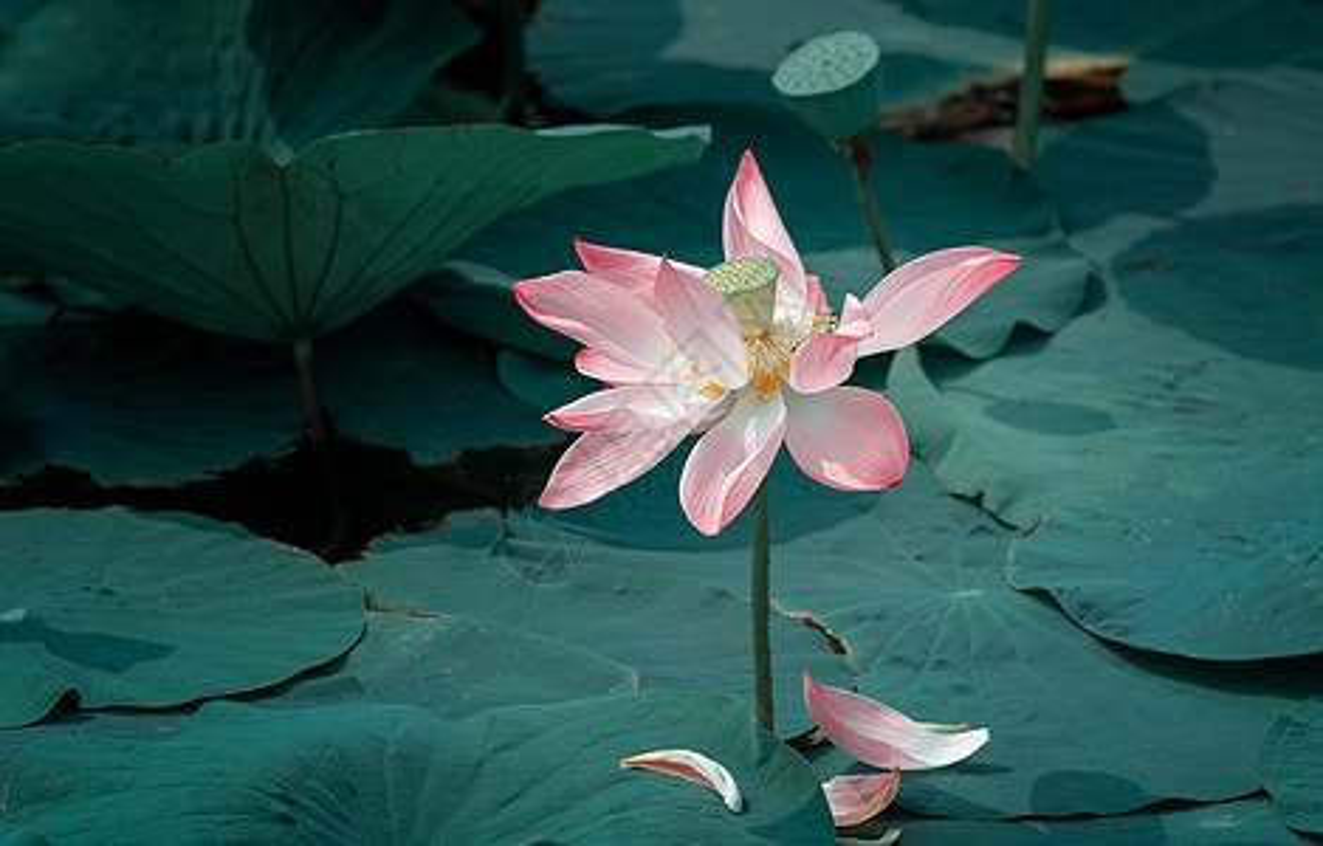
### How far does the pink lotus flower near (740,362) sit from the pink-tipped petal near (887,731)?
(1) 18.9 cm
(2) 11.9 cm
1

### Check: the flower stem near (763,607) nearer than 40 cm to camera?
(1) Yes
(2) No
2

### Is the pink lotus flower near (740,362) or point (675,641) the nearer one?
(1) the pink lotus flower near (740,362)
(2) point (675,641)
1

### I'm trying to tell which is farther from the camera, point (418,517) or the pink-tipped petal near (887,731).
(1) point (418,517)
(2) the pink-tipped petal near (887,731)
1

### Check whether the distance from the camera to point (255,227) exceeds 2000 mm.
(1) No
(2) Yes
1

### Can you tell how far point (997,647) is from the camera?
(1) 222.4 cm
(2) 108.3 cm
2

